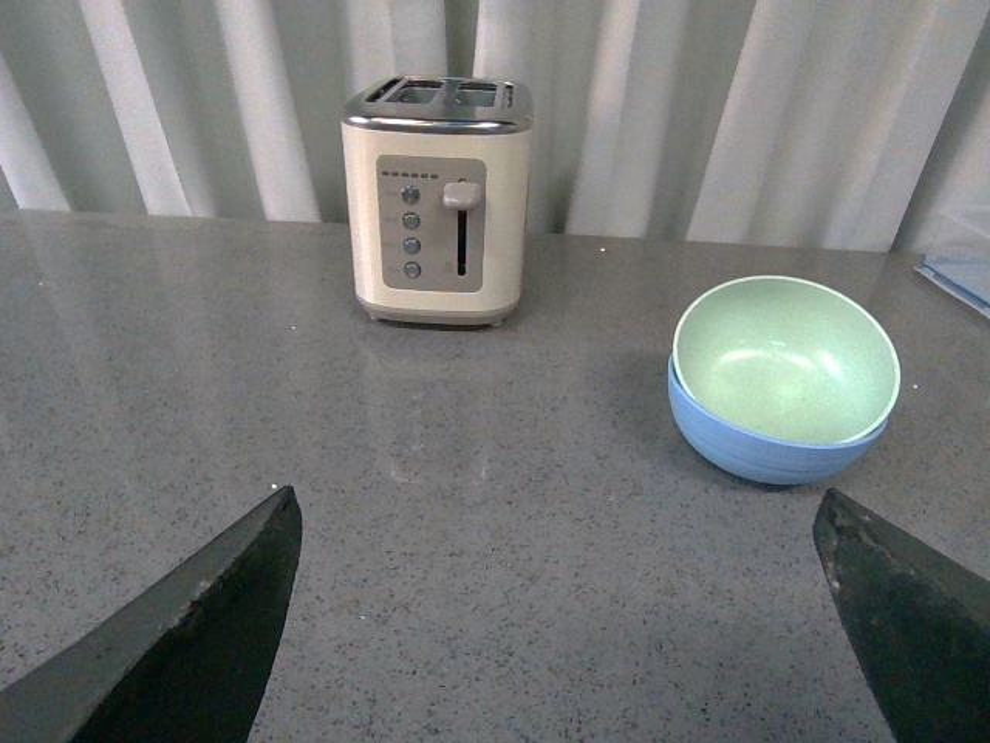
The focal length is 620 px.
Question: Operator question: is the green bowl at x=778, y=355 to the gripper's left in this view? Write 1 for yes and 0 for no.
Answer: 0

Question: i need the depth for the green bowl at x=778, y=355
Answer: About 44.3 cm.

Question: Estimate the left/right move needed to align the gripper with the blue bowl at x=751, y=455.
Answer: Looks like 13.9 cm right.

Question: What's the remaining forward stroke to the blue bowl at x=751, y=455?
Answer: About 20.8 cm.

